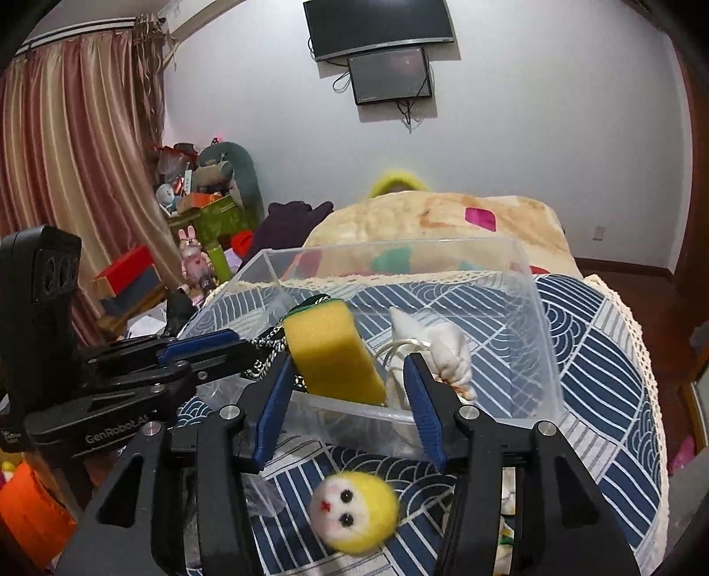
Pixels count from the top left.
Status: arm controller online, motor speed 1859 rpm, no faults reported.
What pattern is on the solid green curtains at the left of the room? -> The curtains aren't solid green; they have vertical stripes in reddish-brown and beige tones.
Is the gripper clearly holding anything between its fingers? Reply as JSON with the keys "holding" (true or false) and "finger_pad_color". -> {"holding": false, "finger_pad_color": "blue"}
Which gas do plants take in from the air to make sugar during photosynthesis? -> Plants take in carbon dioxide during photosynthesis.
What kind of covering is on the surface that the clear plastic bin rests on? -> It is a blue and white patterned cloth with a lace-like cream edge.
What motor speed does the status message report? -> The reported motor speed is 1859 rpm.
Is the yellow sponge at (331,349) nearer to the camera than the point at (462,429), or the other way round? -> The point at (462,429) is nearer.
